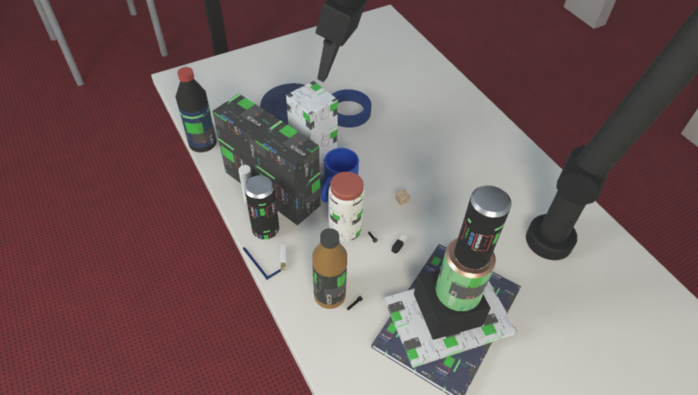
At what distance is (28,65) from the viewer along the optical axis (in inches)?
97.55

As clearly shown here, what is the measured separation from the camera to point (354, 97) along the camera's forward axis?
1.327 m

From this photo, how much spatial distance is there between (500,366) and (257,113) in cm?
61.5

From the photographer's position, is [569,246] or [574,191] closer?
[574,191]

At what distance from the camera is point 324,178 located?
1124 millimetres

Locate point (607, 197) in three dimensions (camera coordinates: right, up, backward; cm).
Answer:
(95.7, 0.2, -208.5)

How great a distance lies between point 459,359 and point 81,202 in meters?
1.583

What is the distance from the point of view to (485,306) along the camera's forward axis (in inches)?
35.63

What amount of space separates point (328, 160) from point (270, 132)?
14.7 cm

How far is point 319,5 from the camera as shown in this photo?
2.834 meters

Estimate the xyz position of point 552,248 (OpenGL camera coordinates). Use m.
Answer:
(0.377, -0.094, -1.043)

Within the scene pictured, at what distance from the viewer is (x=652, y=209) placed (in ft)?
6.737

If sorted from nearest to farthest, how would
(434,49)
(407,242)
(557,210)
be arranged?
(557,210) → (407,242) → (434,49)

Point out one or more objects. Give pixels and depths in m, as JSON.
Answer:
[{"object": "can", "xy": [262, 206], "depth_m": 0.997}, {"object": "hex key", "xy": [258, 267], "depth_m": 1.036}, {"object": "jar", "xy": [346, 205], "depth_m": 0.990}]

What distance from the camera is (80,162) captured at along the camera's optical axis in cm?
212.6

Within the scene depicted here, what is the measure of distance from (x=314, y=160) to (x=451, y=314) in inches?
14.17

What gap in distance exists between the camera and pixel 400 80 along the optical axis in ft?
4.567

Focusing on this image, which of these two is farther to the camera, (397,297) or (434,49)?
(434,49)
